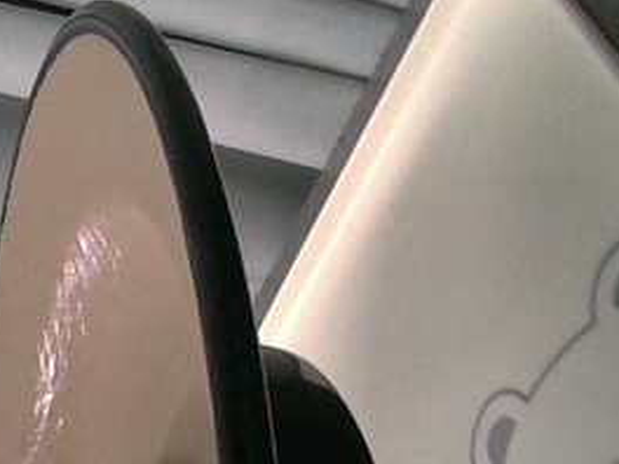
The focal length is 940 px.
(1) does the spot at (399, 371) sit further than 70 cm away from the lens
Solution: no
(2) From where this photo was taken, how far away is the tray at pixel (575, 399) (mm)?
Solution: 274 mm from the camera.
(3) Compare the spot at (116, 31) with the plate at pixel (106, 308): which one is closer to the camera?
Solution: The spot at (116, 31), it seems.
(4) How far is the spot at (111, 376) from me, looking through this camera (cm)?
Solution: Approximately 20.1 cm.
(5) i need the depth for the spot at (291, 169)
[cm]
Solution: It's 51.7 cm away.
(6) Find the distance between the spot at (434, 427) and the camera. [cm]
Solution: Close to 33.8 cm.
